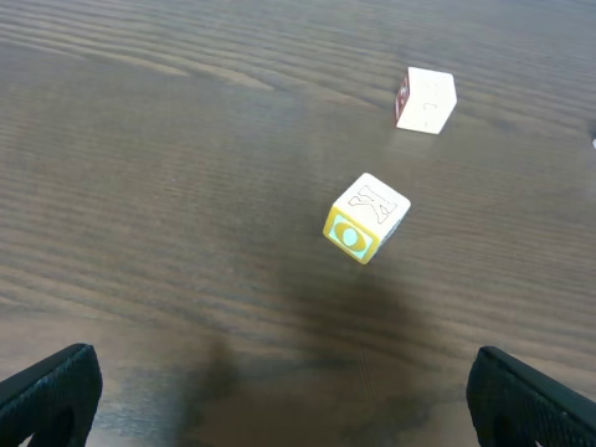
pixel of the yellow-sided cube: (366, 217)
